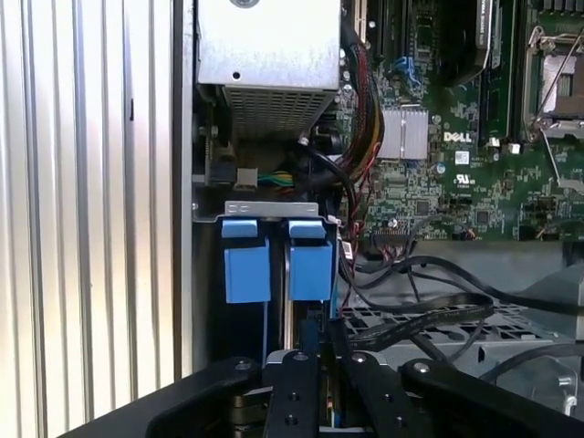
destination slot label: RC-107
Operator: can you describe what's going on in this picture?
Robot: a black gripper is reaching into an open dell computer from the bottom of the view. two blue plastic pieces sit side by side in front of it, with a silver metal box above them and a green circuit board at the upper right. black cables run across the lower right, and a ridged pale metal surface fills the left side.
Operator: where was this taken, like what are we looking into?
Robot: inside an open computer case
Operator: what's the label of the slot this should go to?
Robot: RC-107
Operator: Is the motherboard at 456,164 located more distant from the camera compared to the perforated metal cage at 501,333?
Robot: yes
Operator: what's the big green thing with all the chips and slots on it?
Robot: a computer motherboard
